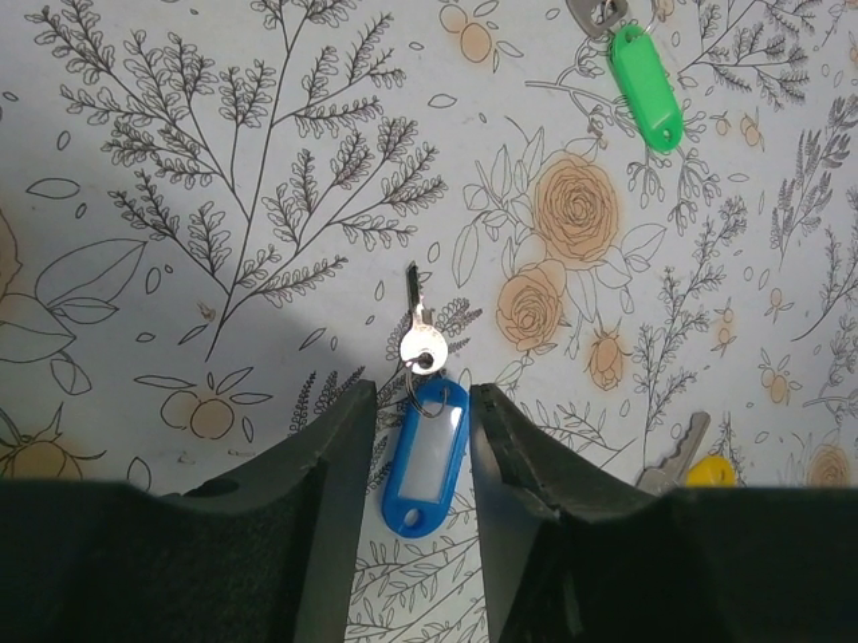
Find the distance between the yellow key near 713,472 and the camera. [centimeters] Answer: about 21.7 centimeters
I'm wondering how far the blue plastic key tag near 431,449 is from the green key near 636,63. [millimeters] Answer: about 160 millimeters
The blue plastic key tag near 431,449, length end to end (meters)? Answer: about 0.048 meters
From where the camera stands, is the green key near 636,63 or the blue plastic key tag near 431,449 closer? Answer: the blue plastic key tag
